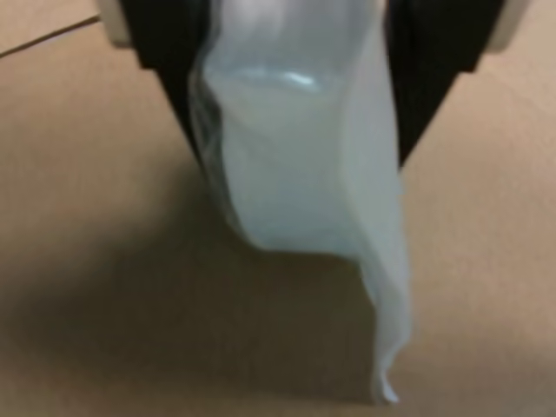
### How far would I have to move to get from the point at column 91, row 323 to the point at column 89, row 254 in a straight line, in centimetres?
It's about 1.5 centimetres.

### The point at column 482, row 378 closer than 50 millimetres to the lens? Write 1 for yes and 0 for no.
0

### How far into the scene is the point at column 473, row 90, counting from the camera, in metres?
I'd estimate 0.159 metres.

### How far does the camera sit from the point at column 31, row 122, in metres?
Somewhere near 0.124 metres.

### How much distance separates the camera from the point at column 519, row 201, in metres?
Its depth is about 0.136 metres.

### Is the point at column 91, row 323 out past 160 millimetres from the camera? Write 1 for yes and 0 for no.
0

